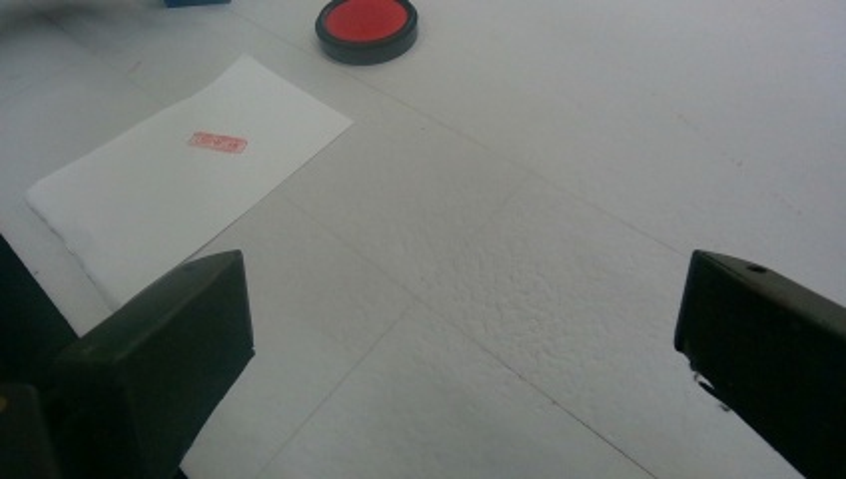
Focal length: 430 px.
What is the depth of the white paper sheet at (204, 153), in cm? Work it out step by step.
Real size ≈ 15.0 cm
Opposite edges: (70, 250), (295, 88)
Size in pixels = √((295 − 70)² + (250 − 88)²) = 277 px
Distance = focal length × real size / size in pixels = 430 × 15.0 / 277 = 23.3 cm
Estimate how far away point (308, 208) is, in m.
0.222
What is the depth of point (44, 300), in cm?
20.2
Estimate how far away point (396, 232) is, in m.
0.212
